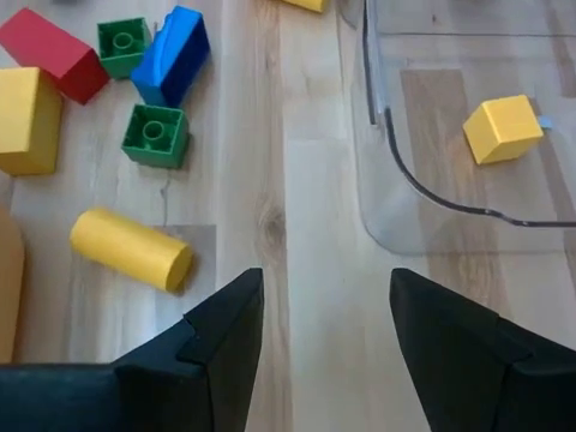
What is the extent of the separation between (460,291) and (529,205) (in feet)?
0.26

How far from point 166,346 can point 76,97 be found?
0.851ft

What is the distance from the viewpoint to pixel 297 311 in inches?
9.27

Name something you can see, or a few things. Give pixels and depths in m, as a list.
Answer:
- yellow cylinder [130, 247]: 0.216 m

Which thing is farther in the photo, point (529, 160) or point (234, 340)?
point (529, 160)

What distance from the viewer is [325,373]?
225 mm

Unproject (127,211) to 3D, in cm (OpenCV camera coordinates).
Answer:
(-10.4, -0.3, 25.2)

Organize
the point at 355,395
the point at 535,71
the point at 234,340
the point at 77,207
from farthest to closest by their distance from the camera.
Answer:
the point at 535,71 → the point at 77,207 → the point at 355,395 → the point at 234,340

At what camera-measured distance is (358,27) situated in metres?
0.30

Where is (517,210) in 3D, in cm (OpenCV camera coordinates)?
(15.4, -0.4, 25.7)

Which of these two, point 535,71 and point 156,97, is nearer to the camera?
point 156,97

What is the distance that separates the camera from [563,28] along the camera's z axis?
30.4 cm

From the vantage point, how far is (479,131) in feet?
0.82

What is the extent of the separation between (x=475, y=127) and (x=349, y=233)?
0.11 metres

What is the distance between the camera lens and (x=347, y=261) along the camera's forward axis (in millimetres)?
246

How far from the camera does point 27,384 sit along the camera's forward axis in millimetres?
35

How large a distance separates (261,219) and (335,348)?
0.302 feet

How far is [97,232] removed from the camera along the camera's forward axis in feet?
0.71
